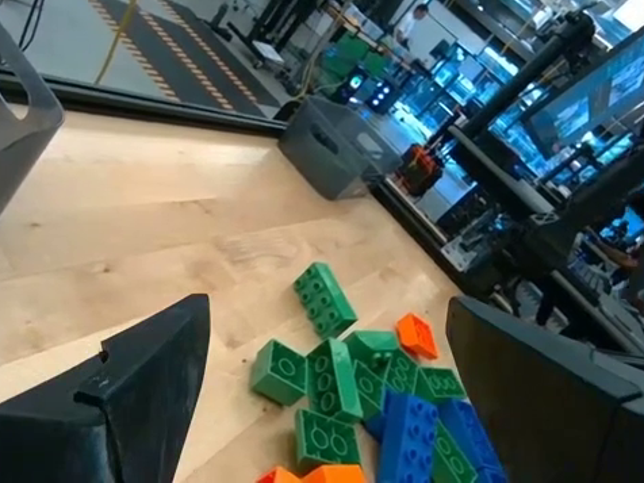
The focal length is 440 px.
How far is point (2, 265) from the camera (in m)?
0.244
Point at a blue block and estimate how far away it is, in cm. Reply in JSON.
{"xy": [413, 414], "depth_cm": 32.3}
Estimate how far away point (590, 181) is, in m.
0.640
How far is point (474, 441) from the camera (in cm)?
38.9
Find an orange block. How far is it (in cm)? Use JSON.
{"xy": [413, 329], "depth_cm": 46.7}
